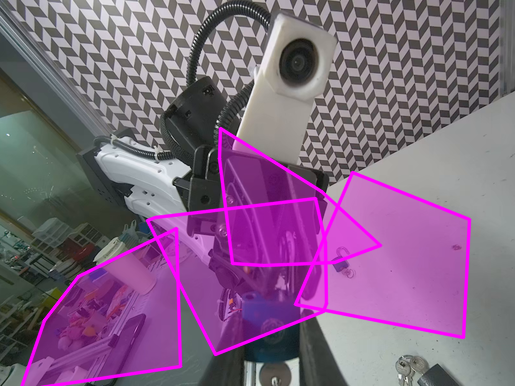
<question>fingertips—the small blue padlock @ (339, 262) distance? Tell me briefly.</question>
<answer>Estimated at 35.0 centimetres.</answer>
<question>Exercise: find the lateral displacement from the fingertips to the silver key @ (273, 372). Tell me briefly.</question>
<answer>Approximately 0.2 centimetres to the right.</answer>
